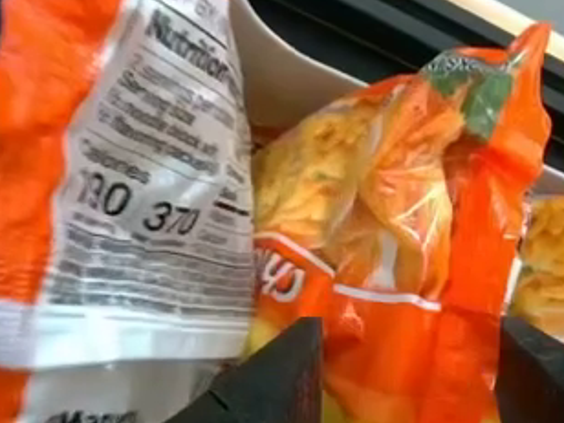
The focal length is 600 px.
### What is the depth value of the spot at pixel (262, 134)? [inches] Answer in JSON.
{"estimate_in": 7.3}

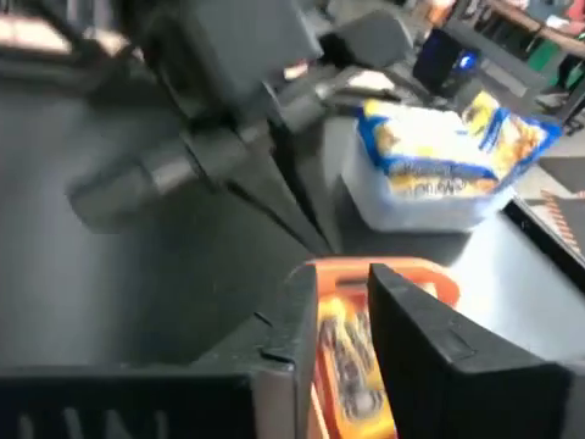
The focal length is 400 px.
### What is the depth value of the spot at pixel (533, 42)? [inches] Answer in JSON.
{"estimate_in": 114.7}

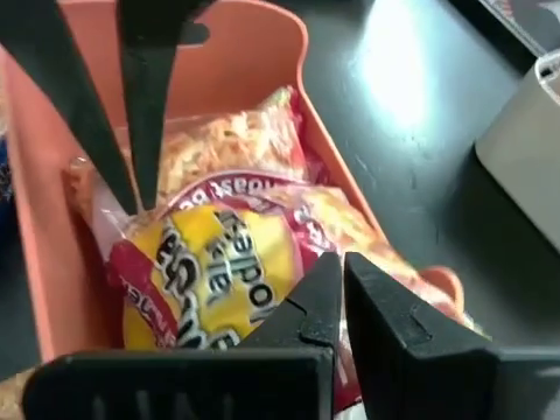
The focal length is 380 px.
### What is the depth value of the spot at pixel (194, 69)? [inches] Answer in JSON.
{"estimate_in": 9.1}

